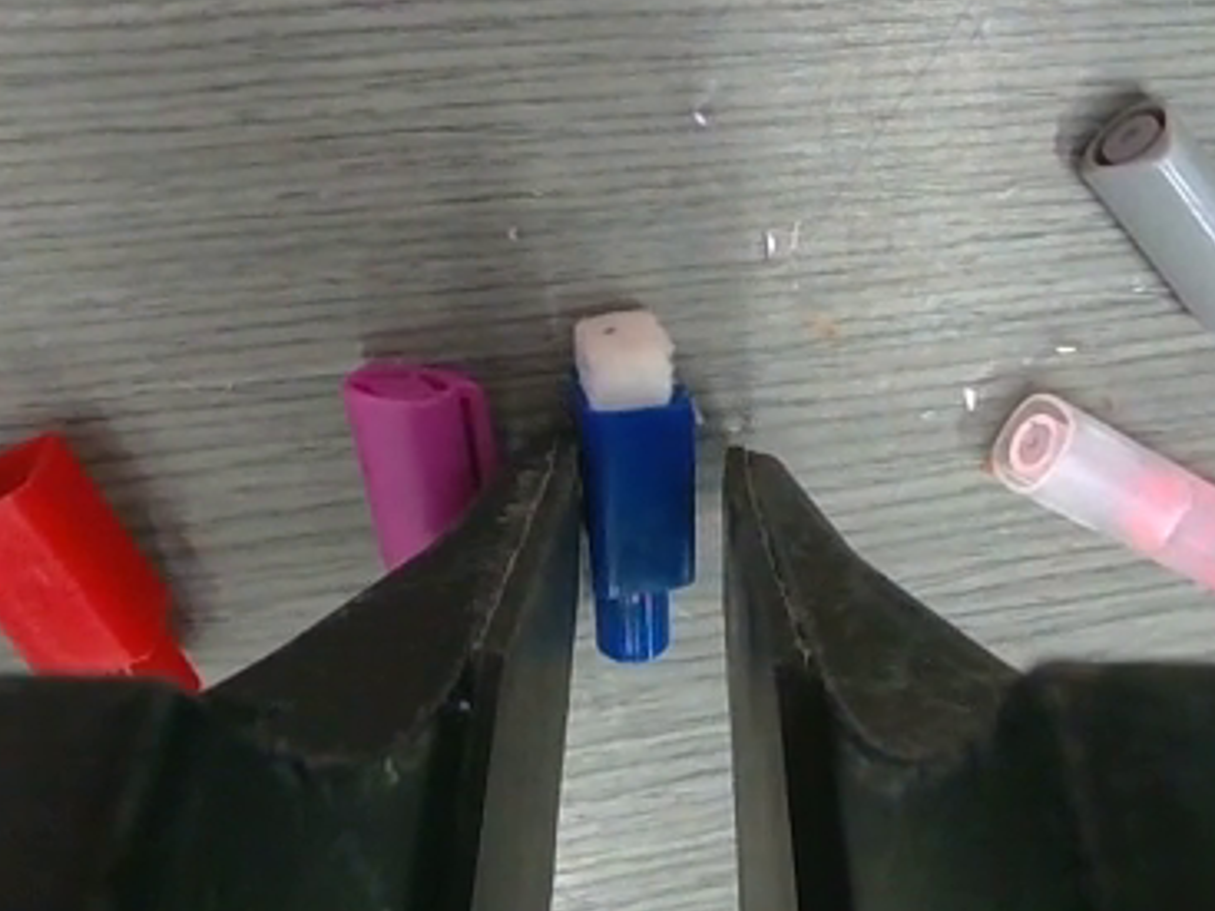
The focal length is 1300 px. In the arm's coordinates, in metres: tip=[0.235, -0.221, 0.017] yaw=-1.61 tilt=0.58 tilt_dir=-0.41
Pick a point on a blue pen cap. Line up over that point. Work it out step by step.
Blue pen cap: at (643, 448)
Going straight down, the gripper lands at: (644, 471)
Gap right in the picture: about -0.001 m
Gap up in the picture: about 0.006 m
Picture right, in the arm's axes = (cos(yaw), sin(yaw)) = (cos(-1.61), sin(-1.61)) = (-0.039, -0.999)
Picture up, in the arm's axes = (-sin(yaw), cos(yaw)) = (0.999, -0.039)
Move = gap right * picture right + gap up * picture up = -0.001 * (-0.039, -0.999) + 0.006 * (0.999, -0.039) = (0.006, 0.001) m
Target = tip + move = (0.235, -0.221) + (0.006, 0.001) = (0.241, -0.220) m
Distance to move = sqrt(0.006^2 + 0.001^2) = 0.006 m
Already lined up (within 0.02 m)? 0.006 < 0.02, so yes
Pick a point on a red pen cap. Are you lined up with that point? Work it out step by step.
Red pen cap: at (24, 531)
Going straight down, the gripper lands at: (644, 471)
Gap right in the picture: about -0.064 m
Gap up in the picture: about 0.003 m
Picture right, in the arm's axes = (cos(yaw), sin(yaw)) = (cos(-1.61), sin(-1.61)) = (-0.039, -0.999)
Picture up, in the arm's axes = (-sin(yaw), cos(yaw)) = (0.999, -0.039)
Move = gap right * picture right + gap up * picture up = -0.064 * (-0.039, -0.999) + 0.003 * (0.999, -0.039) = (0.005, 0.064) m
Target = tip + move = (0.235, -0.221) + (0.005, 0.064) = (0.240, -0.157) m
Distance to move = sqrt(0.005^2 + 0.064^2) = 0.064 m
Lined up (within 0.02 m)? 0.064 >= 0.02, so no
